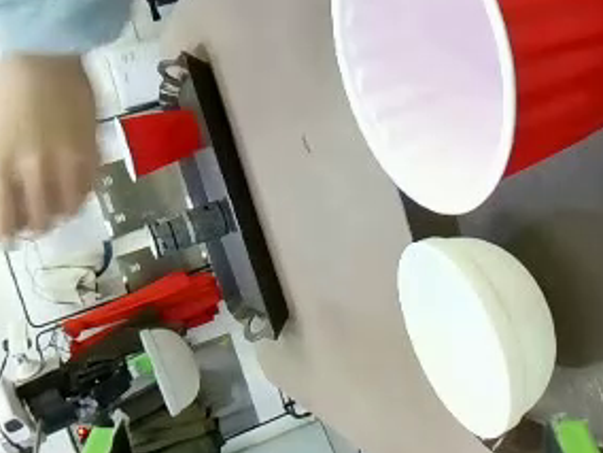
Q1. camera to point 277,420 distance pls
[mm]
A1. It's 4922 mm away.

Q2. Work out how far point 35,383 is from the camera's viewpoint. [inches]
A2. I'd estimate 36.0 in.

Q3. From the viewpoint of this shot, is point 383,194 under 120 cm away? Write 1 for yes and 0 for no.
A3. 1

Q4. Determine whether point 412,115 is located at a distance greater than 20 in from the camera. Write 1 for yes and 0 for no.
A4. 0

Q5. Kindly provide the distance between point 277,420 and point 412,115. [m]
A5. Roughly 4.845 m.

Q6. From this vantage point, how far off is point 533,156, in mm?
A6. It's 208 mm away.

